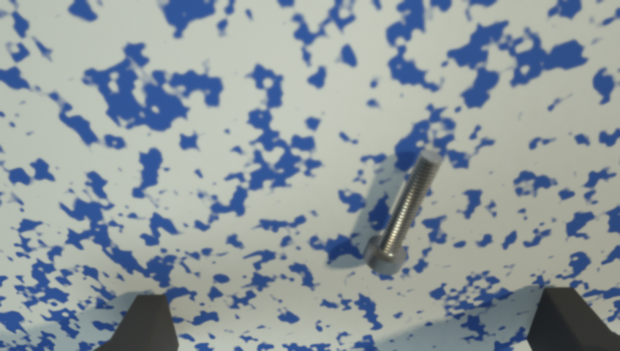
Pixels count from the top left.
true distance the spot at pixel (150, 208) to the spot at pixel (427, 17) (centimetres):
7.3
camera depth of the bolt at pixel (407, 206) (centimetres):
9.6
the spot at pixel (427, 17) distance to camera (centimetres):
8.1
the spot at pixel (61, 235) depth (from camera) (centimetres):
11.0
